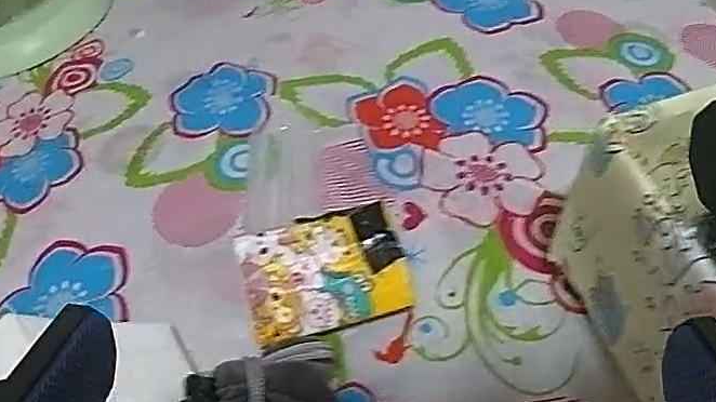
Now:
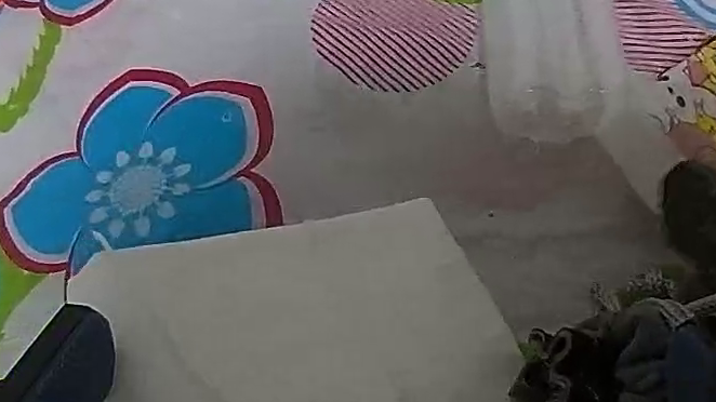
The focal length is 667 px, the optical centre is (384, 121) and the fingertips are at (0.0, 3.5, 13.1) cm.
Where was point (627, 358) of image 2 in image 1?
[220, 384]
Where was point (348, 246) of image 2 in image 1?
[131, 336]
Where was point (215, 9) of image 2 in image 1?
[102, 202]
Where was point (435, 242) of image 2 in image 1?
[163, 335]
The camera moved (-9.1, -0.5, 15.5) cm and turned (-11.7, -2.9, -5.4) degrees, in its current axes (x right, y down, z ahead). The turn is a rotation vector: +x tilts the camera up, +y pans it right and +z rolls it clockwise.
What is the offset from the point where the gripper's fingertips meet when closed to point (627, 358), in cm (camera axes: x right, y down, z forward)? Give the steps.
Match in image 1: (220, 384)
Lens distortion: too large to triangulate
Estimated depth ≈ 11.3 cm
Right of the camera ≈ 4.5 cm
Down from the camera ≈ 4.4 cm
Offset = (right, down, depth) − fingertips = (4.5, 4.4, 11.3) − (0.0, 3.5, 13.1) = (4.5, 0.9, -1.8) cm
If I closed now, would that point be between the fingertips? maybe
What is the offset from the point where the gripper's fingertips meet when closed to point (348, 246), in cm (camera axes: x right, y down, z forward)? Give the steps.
Match in image 1: (131, 336)
Lens distortion: too large to triangulate
Estimated depth ≈ 13.8 cm
Right of the camera = (x − centre x) × depth / focal length = (348 − 384) × 13.8 / 667 = -0.7 cm
Down from the camera = (y − centre y) × depth / focal length = (246 − 121) × 13.8 / 667 = 2.6 cm
Offset = (right, down, depth) − fingertips = (-0.7, 2.6, 13.8) − (0.0, 3.5, 13.1) = (-0.7, -0.9, 0.7) cm
If I closed now, would that point be between the fingertips? maybe
